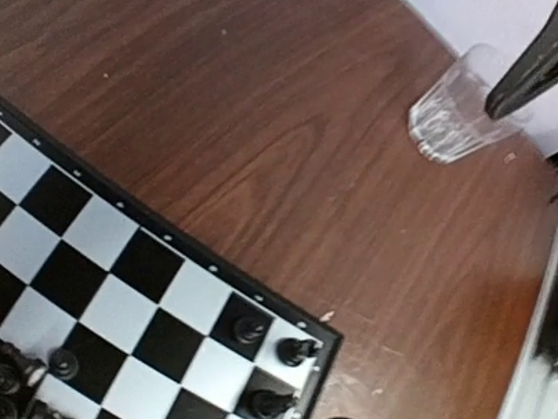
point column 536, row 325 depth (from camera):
0.390 m
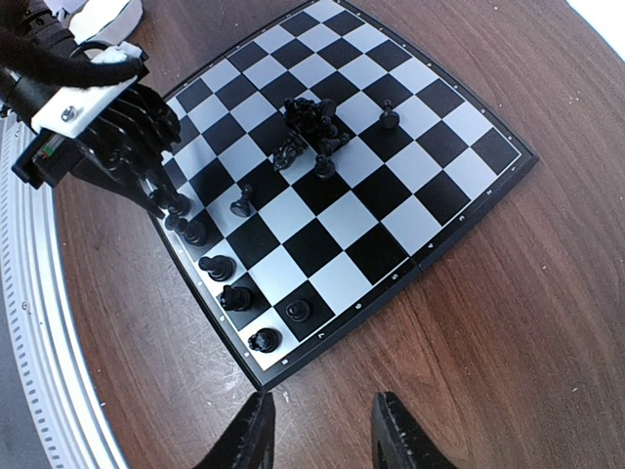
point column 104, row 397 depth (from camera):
0.241 m
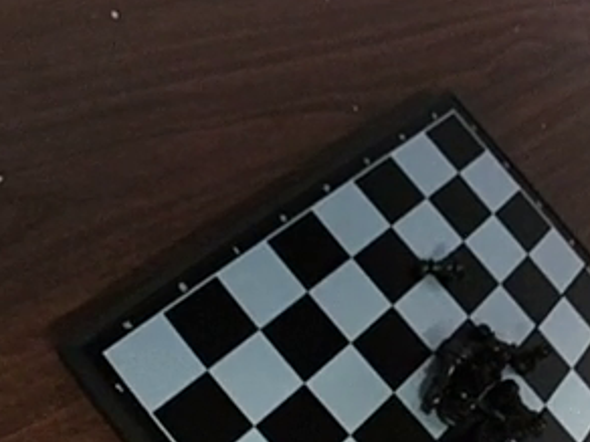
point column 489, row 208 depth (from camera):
0.386 m
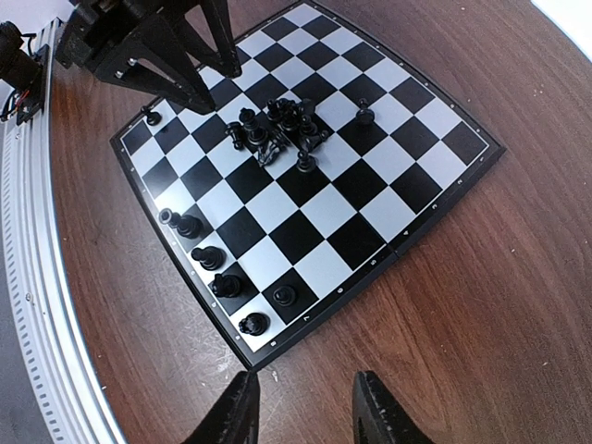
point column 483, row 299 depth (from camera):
0.219 m
